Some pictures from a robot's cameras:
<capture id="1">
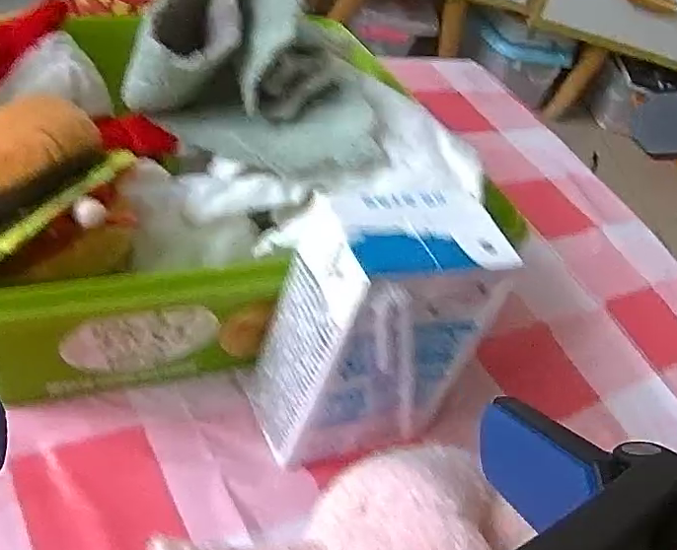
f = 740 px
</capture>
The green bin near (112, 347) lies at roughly 260 mm from the camera.
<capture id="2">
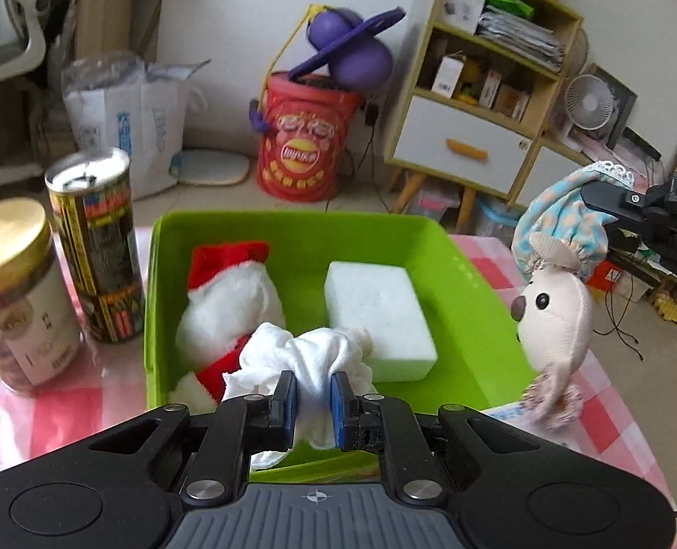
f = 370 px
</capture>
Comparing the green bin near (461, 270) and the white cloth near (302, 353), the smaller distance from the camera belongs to the white cloth.
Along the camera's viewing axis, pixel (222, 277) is 211 mm out.
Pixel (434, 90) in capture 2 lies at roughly 836 mm from the camera.
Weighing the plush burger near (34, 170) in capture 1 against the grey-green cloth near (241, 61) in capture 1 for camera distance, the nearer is the plush burger.
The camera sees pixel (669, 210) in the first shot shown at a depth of 1208 mm.
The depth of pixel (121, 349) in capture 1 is 262 mm.
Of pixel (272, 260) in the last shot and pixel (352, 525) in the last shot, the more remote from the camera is pixel (272, 260) in the last shot.
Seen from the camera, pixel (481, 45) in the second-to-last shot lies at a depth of 1226 mm.
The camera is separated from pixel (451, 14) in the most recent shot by 704 mm.
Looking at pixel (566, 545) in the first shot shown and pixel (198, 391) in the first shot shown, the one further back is pixel (198, 391) in the first shot shown.
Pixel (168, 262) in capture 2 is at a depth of 249 mm.
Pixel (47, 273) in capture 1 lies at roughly 256 mm from the camera.
